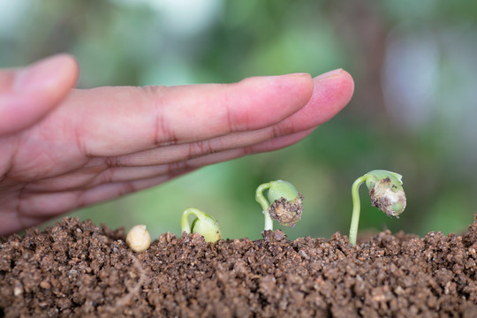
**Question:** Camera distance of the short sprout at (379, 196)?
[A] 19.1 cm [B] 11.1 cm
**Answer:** [A]

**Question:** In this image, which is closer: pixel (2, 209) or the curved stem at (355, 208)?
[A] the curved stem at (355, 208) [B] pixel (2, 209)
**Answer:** [A]

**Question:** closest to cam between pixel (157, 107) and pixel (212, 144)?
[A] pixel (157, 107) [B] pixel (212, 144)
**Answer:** [A]

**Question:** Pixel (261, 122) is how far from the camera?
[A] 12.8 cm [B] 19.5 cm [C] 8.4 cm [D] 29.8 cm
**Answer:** [B]

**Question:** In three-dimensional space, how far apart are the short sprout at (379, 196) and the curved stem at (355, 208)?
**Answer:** 1.1 cm

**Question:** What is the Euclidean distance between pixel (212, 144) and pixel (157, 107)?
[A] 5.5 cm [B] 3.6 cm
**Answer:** [B]

